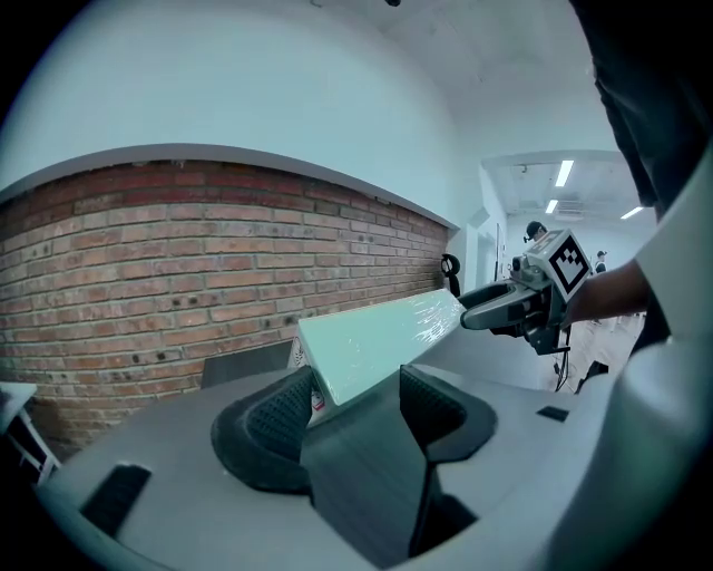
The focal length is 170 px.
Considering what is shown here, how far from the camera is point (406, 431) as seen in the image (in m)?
0.28

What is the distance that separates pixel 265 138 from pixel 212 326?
645mm

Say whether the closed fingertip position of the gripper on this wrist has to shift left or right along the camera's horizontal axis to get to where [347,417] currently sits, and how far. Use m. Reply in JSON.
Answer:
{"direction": "left", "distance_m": 0.033}

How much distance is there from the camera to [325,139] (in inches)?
20.15

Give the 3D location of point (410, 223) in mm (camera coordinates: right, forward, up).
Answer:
(372, 1129, 436)

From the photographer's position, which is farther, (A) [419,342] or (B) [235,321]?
(B) [235,321]

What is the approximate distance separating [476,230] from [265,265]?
2079 mm

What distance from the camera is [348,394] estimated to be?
85 millimetres

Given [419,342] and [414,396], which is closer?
[414,396]

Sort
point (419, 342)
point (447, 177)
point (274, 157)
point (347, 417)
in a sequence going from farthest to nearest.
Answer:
point (447, 177) → point (274, 157) → point (347, 417) → point (419, 342)

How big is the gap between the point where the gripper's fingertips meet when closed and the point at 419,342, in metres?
0.04

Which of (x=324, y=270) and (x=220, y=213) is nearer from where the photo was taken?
(x=220, y=213)

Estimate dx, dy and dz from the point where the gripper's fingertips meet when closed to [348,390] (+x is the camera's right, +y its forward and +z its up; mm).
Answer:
(-14, -24, -7)

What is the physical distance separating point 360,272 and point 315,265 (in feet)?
0.84

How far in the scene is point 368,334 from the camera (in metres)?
0.11

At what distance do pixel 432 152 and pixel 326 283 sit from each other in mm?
1254

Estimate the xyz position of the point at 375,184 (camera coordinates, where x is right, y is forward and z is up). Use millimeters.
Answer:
(81, 698, 457)

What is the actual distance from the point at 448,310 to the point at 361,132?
2.766 ft

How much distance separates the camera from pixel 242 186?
48.0 centimetres

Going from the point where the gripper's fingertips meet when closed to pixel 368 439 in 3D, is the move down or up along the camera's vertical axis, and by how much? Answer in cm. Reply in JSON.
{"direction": "down", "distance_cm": 25.5}

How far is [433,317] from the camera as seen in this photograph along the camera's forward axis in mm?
148

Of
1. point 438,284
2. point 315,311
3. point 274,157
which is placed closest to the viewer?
point 274,157

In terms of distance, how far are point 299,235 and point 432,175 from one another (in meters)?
1.04

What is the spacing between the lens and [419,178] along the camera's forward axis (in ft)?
3.01

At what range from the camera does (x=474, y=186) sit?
1.32 m

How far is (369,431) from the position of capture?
28.4 centimetres

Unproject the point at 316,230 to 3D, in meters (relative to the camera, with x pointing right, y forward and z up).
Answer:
(-0.178, 0.695, 0.235)
